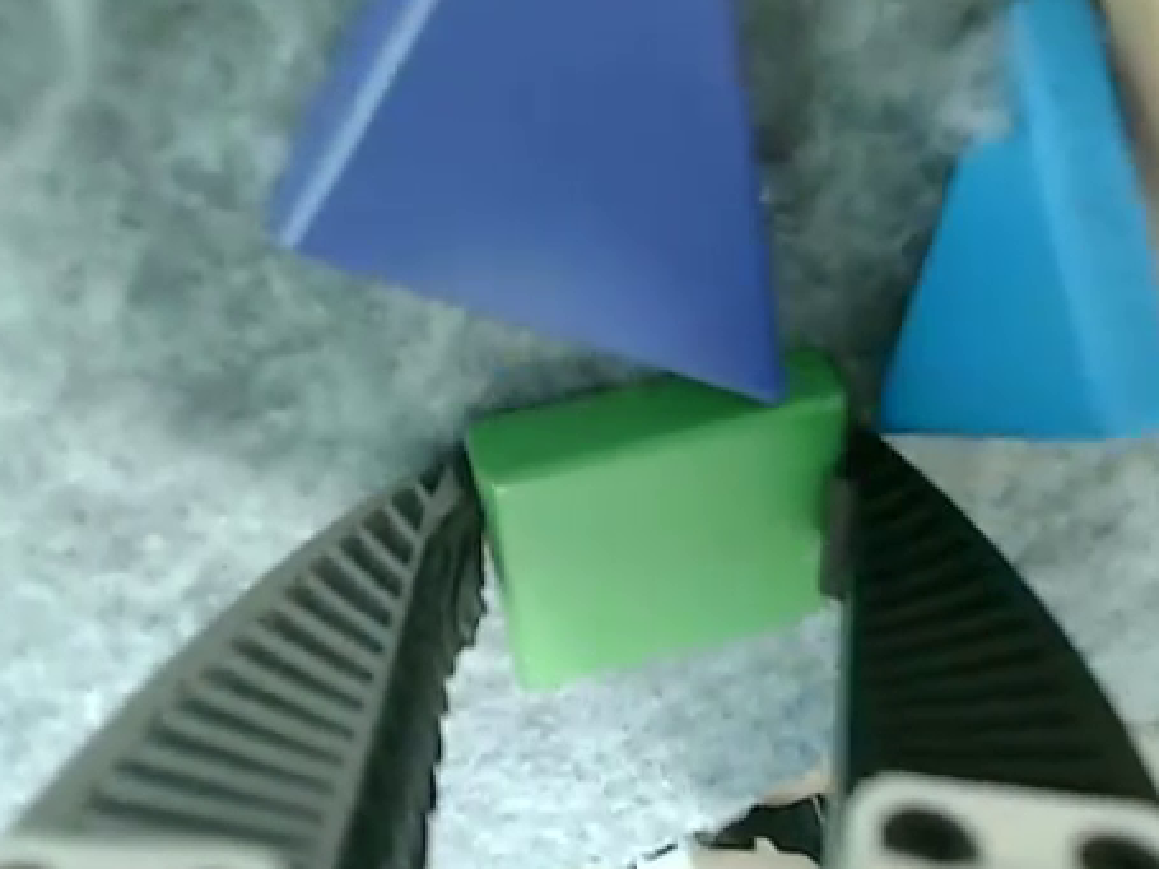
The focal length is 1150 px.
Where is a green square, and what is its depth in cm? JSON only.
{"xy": [658, 518], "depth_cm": 11.0}
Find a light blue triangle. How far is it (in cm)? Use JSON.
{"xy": [1035, 251], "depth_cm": 9.2}
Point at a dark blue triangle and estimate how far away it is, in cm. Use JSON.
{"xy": [556, 100], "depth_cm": 7.7}
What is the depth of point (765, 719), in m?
0.156
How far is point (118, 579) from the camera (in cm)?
11.4
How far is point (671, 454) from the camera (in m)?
0.106
